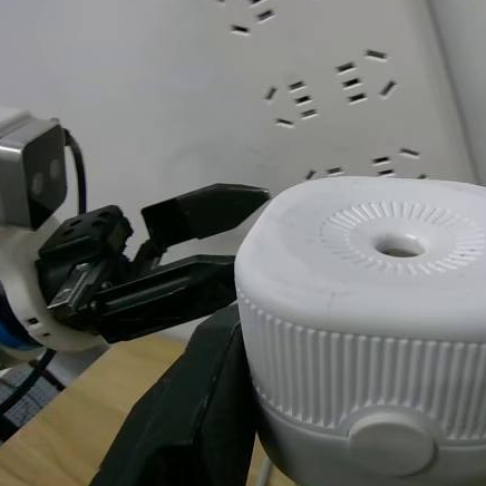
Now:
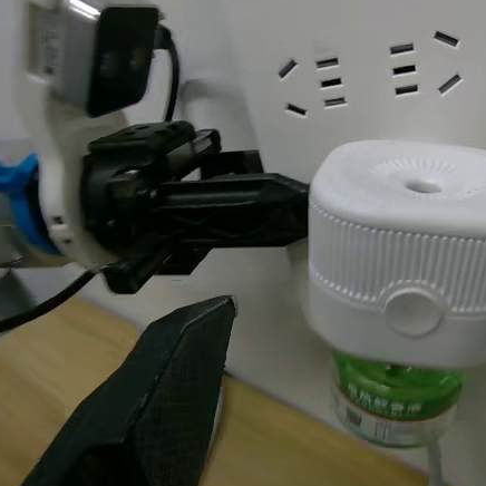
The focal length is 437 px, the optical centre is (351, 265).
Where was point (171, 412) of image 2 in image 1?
on the gripper
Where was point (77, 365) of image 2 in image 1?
[149, 386]
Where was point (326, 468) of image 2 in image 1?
hidden
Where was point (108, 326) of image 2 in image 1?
[168, 347]
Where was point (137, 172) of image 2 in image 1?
moved
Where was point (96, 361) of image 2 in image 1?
hidden
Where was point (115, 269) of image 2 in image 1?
moved
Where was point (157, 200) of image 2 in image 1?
moved
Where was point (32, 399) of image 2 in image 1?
[118, 422]
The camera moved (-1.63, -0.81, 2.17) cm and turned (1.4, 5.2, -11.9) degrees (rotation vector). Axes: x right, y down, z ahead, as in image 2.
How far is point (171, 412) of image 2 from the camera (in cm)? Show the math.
Match in image 1: it moves with the camera, so can't triangulate
Depth ≈ 6.7 cm
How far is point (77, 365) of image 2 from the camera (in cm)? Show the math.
Match in image 1: (149, 386)
Lens distortion: small
Without the rotation = (149, 386) rotated by (-1.4, -5.2, 11.9) degrees = (74, 353)
Shift in y = 353 − 365 = -12 px
Pixels from centre = 353 − 265 = 88 px
Depth = (focal length × move down − pixels from centre × move ahead) ÷ shift = (437 × (-0.81) − 88 × 2.17) ÷ (-12) = (-353.97 − 190.96) ÷ (-12) = -544.93 ÷ (-12) = 45.4 cm
